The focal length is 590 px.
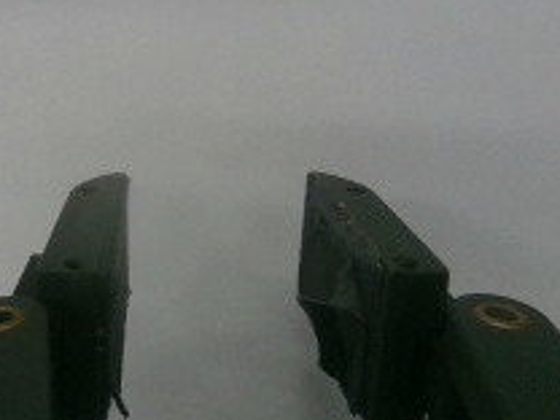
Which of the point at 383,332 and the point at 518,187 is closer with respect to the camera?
the point at 383,332

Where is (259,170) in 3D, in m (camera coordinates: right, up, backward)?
(-0.005, 0.010, -0.145)

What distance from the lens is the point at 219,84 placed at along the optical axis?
16.2 cm

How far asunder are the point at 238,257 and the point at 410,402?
0.196 feet

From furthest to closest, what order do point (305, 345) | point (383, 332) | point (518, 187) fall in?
point (518, 187), point (305, 345), point (383, 332)

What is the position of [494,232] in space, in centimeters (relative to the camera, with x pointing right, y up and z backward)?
(4.4, -0.5, -13.4)

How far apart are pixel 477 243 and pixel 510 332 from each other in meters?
0.062

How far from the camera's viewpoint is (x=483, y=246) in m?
0.133

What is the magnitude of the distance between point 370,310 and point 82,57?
0.131 metres

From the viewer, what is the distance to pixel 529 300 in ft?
0.413

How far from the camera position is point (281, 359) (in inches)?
4.68

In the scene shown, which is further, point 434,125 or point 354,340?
point 434,125

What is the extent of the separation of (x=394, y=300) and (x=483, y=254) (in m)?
0.062

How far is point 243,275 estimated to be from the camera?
0.129 metres

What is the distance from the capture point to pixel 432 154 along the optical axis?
14.7cm

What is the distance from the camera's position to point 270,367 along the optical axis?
11.8 centimetres

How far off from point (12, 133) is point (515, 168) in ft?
0.422

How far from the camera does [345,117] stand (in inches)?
6.07

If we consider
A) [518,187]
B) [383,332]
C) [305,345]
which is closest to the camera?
[383,332]

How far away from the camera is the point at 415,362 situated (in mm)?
78

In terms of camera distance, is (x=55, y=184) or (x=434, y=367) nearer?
(x=434, y=367)

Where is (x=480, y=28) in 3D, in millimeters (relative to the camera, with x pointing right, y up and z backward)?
(53, 50, -170)

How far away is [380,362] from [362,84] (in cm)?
9.8
